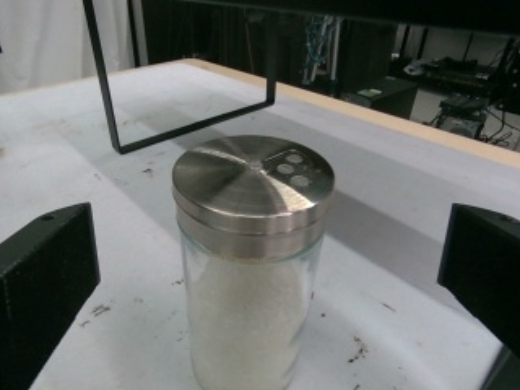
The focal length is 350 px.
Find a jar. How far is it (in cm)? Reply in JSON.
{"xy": [254, 182], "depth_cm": 10.0}
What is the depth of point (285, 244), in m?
0.094
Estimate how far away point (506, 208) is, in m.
0.259
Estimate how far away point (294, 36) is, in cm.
199.1
